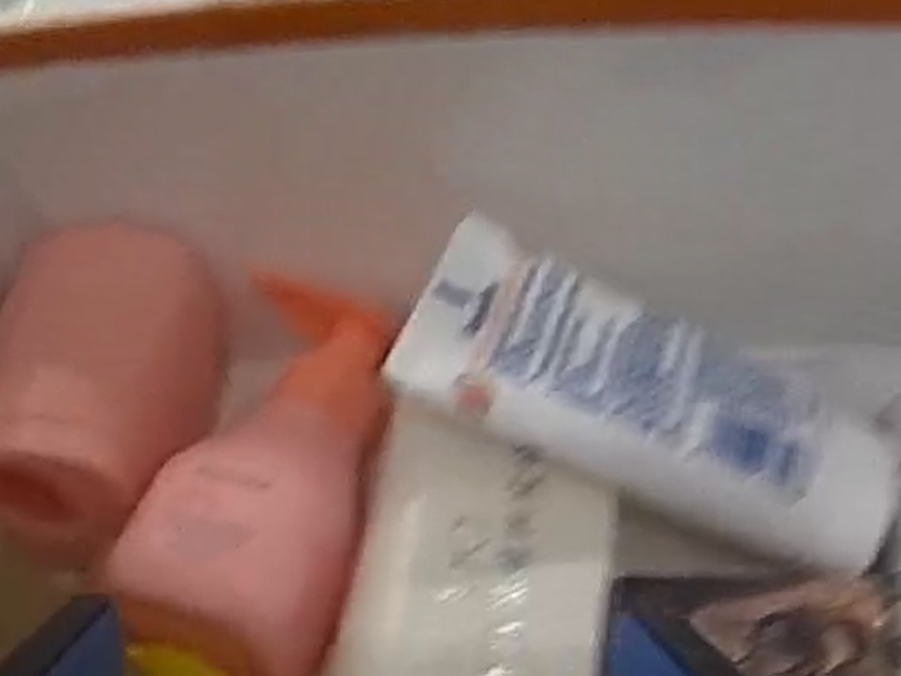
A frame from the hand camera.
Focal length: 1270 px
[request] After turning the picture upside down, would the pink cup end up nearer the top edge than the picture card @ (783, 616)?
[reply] No
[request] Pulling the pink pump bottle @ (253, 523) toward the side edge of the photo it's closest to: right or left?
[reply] Left
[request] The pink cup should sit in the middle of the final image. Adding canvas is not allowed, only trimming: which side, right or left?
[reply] Right
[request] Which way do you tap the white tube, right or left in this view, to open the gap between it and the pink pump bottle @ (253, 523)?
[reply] Right
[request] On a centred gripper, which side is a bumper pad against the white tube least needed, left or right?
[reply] Left
